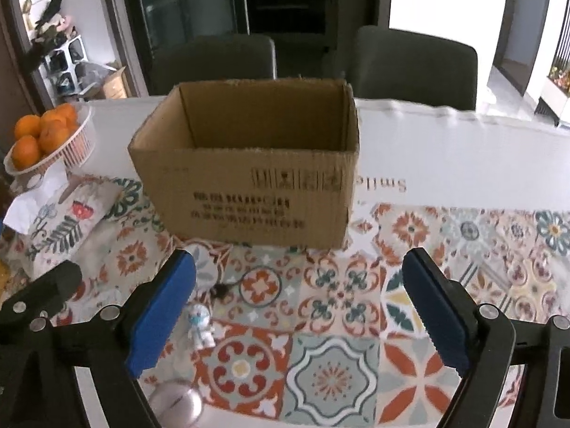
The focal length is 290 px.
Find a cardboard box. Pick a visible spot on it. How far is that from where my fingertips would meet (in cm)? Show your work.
Where the fingertips would meet: pixel (300, 253), depth: about 12.9 cm
Cardboard box: pixel (255, 162), depth: about 25.6 cm
Ahead = object depth - fingertip depth = 25.6 - 12.9 = 12.7 cm
Right of the fingertips: about -3.9 cm
Down from the fingertips: about -4.6 cm
Straight-line distance = sqrt(ahead^2 + right^2 + down^2) = sqrt(12.7^2 + (-3.9)^2 + (-4.6)^2) = 14.1 cm
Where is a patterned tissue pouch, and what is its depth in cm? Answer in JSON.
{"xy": [63, 224], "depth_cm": 31.2}
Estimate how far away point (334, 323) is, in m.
0.279
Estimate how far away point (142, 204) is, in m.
0.410
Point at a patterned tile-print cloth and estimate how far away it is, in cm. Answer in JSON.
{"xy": [323, 338], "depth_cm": 26.7}
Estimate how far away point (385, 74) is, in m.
0.735
